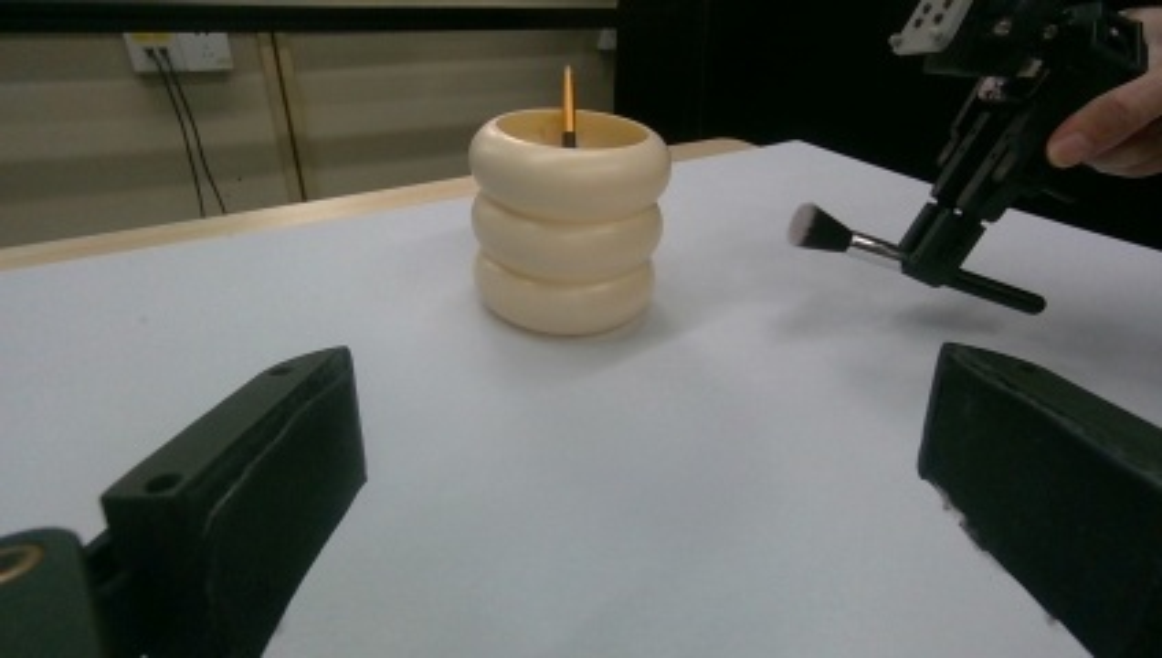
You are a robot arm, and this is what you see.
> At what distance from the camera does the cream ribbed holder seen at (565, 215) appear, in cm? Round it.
28 centimetres
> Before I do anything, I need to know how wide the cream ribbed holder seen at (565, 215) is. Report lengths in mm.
96 millimetres
